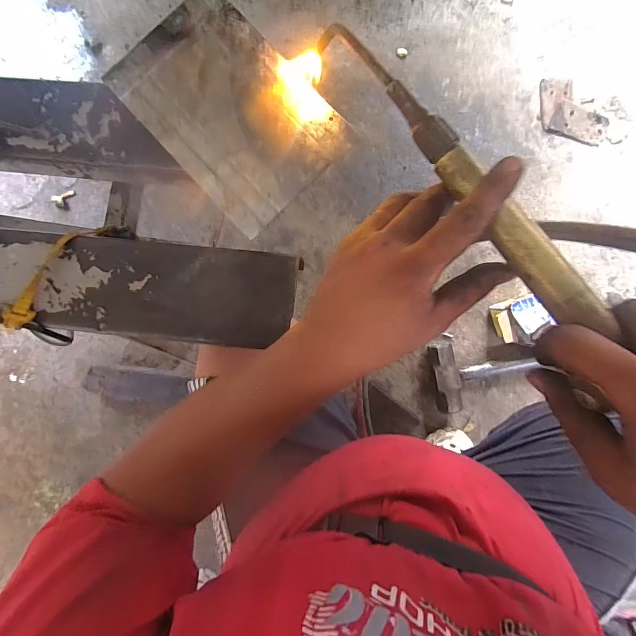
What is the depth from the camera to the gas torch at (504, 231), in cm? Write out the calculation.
Edge pixels: (323, 32), (609, 407)
True span parallel to the image plane ≈ 33.5 cm
Span in the image = √((609 - 323)² + (407 - 32)²) = 472 px
Focal length ≈ 360 px
Depth = focal length · true span / span in the image = 360 · 33.5 / 472 = 25.6 cm
